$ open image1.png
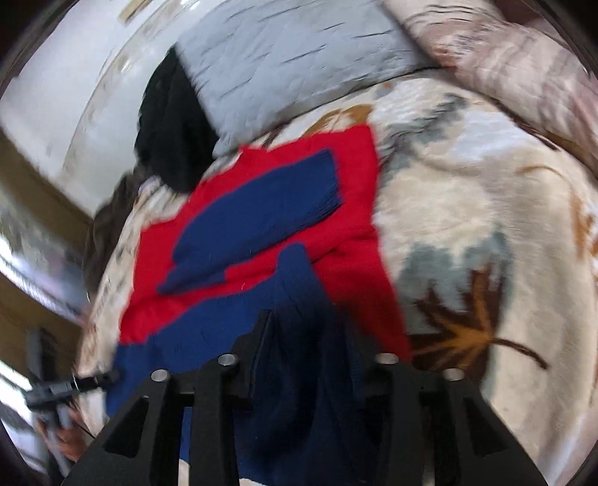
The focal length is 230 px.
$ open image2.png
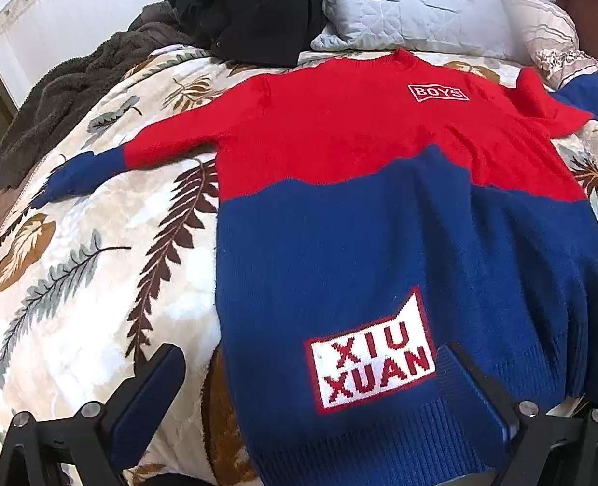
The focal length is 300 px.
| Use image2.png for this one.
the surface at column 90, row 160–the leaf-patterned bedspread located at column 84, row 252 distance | 0.15 m |
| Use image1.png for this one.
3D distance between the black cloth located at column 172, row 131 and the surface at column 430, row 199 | 0.48 m |
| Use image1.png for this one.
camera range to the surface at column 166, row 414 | 0.05 m |
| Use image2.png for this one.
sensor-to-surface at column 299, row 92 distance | 0.36 m |
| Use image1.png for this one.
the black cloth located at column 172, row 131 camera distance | 0.37 m |
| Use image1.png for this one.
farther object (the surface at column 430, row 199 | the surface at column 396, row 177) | the surface at column 396, row 177 |
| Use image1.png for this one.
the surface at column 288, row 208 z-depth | 0.19 m |
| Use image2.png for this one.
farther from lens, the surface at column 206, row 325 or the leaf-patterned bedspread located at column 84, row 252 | the leaf-patterned bedspread located at column 84, row 252 |
